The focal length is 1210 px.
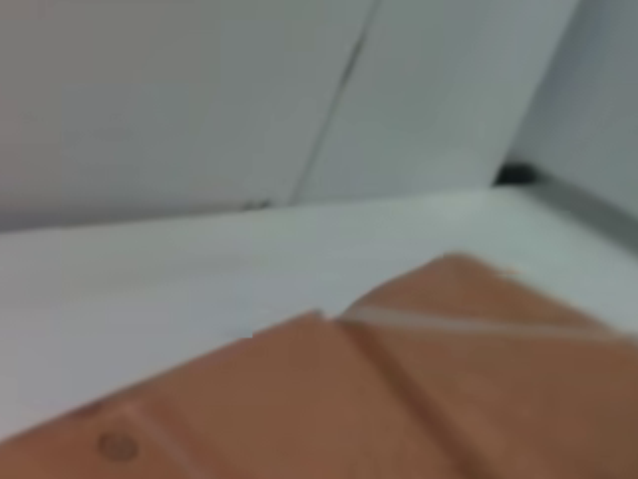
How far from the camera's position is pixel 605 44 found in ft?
4.46

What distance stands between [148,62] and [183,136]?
9.1 cm

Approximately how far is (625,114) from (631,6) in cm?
11.9

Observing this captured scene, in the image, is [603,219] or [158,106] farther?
[603,219]

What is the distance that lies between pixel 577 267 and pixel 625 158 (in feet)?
0.60

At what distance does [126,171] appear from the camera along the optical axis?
0.93 metres

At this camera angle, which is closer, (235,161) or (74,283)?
(74,283)

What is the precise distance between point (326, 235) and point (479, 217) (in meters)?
0.27

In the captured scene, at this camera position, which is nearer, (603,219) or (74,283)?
(74,283)

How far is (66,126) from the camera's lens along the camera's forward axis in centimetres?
85.3

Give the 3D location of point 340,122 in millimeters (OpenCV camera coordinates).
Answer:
(20, -108, 1104)

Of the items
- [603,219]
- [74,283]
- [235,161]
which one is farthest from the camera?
[603,219]

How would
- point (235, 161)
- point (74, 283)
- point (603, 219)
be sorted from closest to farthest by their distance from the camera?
point (74, 283)
point (235, 161)
point (603, 219)

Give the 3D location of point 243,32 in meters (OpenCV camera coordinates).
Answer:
(-0.059, -0.161, 0.934)

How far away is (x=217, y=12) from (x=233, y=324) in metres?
0.23

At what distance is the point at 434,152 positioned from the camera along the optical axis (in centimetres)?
127.2

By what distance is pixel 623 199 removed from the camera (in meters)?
1.38

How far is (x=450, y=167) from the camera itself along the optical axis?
4.334 ft

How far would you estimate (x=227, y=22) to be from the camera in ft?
3.00

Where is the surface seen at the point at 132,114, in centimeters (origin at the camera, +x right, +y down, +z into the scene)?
(-13.9, -9.3, 89.6)

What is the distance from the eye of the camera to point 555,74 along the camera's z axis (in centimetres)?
140.7

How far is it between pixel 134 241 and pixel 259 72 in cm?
17.5

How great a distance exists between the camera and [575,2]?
133.3 centimetres
